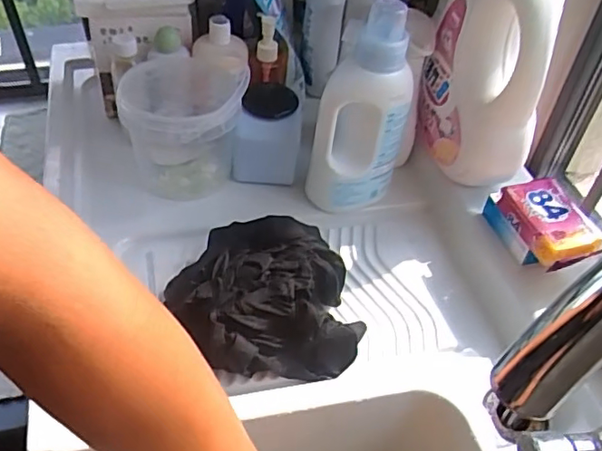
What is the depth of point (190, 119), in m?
0.65
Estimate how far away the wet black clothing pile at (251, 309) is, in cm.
59.4
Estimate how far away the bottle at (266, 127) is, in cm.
76.1
